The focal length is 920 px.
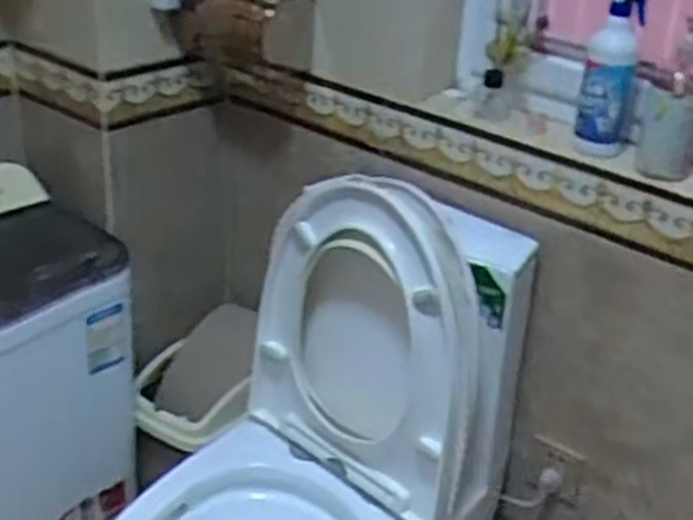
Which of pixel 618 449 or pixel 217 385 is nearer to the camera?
pixel 618 449

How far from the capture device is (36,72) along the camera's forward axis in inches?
57.04

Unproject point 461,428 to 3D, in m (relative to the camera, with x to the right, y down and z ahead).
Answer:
(0.155, 0.226, 1.237)

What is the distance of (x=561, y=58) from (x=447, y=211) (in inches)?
12.43

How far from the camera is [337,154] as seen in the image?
144.7cm

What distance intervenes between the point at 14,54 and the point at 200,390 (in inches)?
26.07

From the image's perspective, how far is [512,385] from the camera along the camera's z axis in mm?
1331

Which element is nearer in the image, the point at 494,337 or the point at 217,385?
the point at 494,337

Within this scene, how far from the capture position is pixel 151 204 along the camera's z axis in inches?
57.29

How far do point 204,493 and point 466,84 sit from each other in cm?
71.9

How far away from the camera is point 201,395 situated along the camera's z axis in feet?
5.594

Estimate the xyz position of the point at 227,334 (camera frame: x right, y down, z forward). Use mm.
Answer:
(-218, 137, 1704)

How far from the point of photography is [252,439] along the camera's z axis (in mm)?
1434

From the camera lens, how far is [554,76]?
1.340m

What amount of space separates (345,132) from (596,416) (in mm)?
566

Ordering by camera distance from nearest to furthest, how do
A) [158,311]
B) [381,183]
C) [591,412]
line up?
[381,183] < [591,412] < [158,311]

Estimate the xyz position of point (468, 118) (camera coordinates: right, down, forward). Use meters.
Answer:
(0.181, -0.210, 1.357)

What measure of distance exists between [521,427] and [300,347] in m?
0.365

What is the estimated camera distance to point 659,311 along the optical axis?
3.899 feet

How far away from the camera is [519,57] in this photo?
1.300 m

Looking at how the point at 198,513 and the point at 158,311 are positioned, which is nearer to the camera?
the point at 198,513

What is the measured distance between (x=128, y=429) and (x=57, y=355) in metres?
0.228

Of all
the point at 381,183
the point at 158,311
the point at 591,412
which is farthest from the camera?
the point at 158,311
